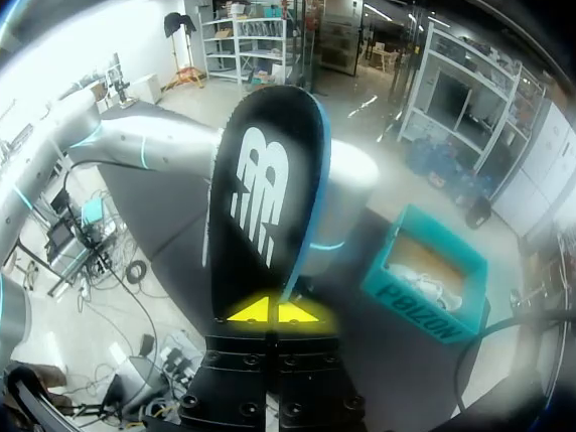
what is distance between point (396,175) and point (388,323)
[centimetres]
Approximately 198.8 centimetres.
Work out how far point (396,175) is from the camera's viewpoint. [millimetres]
Approximately 2127 millimetres.
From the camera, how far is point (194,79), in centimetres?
Approximately 394.8 centimetres.
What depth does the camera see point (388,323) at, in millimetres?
Approximately 532 millimetres.
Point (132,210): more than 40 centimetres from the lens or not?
Yes.
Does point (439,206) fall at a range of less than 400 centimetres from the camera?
Yes.
